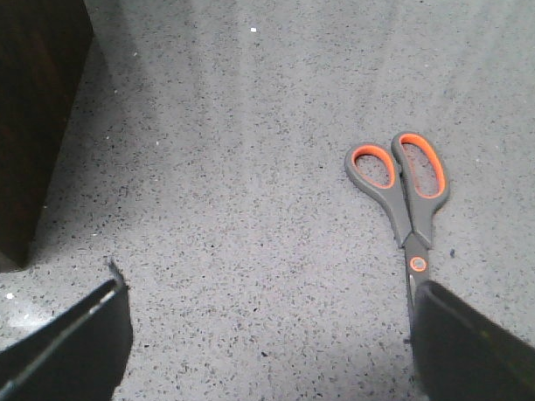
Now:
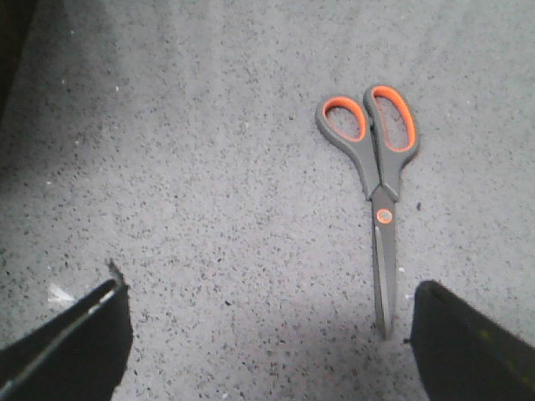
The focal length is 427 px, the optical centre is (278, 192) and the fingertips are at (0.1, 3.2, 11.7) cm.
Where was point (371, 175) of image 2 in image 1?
[402, 222]
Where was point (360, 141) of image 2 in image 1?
[390, 188]
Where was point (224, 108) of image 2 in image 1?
[256, 159]
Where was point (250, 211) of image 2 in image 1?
[283, 260]
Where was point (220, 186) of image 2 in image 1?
[254, 235]
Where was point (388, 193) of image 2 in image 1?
[420, 240]
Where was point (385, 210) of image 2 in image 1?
[419, 257]
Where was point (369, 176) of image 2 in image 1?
[400, 223]
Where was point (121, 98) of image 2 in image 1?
[160, 152]
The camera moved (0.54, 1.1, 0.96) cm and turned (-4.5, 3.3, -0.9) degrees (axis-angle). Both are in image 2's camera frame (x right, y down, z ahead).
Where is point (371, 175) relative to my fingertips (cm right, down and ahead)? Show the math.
Match in image 1: (402, 222)
Lens distortion: small
Corrected for the turn = (402, 222) rotated by (4.5, -3.3, 0.9) degrees = (375, 190)
Disparity in y = 190 - 175 = 15 px
Pixels from centre = 190 - 192 = -2 px
Depth = (focal length * move down - pixels from centre * move ahead) / disparity = (427 * 1.1 - (-2) * 0.96) / 15 = (469.7 - (-1.92)) / 15 = 471.62 / 15 = 31.4 cm
Right of the camera = (x - centre x) * depth / focal length = (371 - 278) * 31.4 / 427 = 6.8 cm
Down from the camera = (y - centre y) * depth / focal length = (175 - 192) * 31.4 / 427 = -1.3 cm
From the fingertips = (right, down, depth) - fingertips = (6.8, -1.3, 31.4) - (0.1, 3.2, 11.7) = (6.7, -4.5, 19.7) cm
If I closed now, would that point be between the fingertips? no
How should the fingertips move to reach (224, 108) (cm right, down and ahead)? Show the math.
Match in image 1: (256, 159)
Lens distortion: small
Corrected for the turn = (256, 159) rotated by (4.5, -3.3, 0.9) degrees = (232, 124)
Disparity in y = 124 - 108 = 16 px
Pixels from centre = 124 - 192 = -68 px
Depth = (focal length * move down - pixels from centre * move ahead) / disparity = (427 * 1.1 - (-68) * 0.96) / 16 = (469.7 - (-65.28)) / 16 = 534.98 / 16 = 33.4 cm
Right of the camera = (x - centre x) * depth / focal length = (224 - 278) * 33.4 / 427 = -4.2 cm
Down from the camera = (y - centre y) * depth / focal length = (108 - 192) * 33.4 / 427 = -6.6 cm
From the fingertips = (right, down, depth) - fingertips = (-4.2, -6.6, 33.4) - (0.1, 3.2, 11.7) = (-4.3, -9.8, 21.7) cm
If I closed now, would that point be between the fingertips? no
